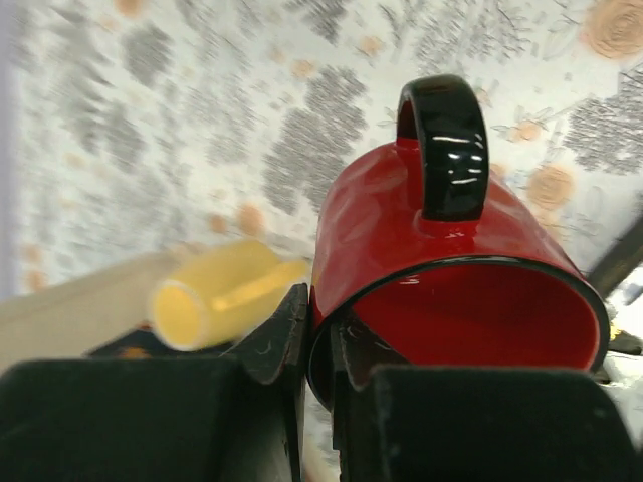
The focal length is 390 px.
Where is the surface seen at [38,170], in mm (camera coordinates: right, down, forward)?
(-349, -92, 476)

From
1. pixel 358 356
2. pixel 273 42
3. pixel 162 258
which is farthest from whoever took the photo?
pixel 162 258

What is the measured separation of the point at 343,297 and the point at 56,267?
529mm

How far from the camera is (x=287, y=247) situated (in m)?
0.363

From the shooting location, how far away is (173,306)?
29.1 centimetres

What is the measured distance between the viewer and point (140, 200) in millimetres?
421

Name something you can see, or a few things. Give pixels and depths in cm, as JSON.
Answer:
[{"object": "red mug", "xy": [402, 221], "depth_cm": 10.7}, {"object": "yellow cup", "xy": [215, 291], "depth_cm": 29.1}, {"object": "black handle", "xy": [446, 152], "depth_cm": 8.6}]

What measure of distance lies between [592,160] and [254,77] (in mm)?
269

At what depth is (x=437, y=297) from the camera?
0.172m

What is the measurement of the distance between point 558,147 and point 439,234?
8.78 inches

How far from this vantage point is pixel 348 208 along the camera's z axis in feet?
0.426

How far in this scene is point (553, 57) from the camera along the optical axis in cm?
25.7

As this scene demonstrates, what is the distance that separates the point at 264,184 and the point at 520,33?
0.228m

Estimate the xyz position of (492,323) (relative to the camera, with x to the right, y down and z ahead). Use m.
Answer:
(0.066, 0.031, 0.151)

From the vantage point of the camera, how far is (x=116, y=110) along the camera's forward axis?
41.1 cm

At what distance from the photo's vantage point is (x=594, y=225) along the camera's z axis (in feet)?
0.874

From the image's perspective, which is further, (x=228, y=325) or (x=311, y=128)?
(x=311, y=128)

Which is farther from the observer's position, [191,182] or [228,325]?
[191,182]
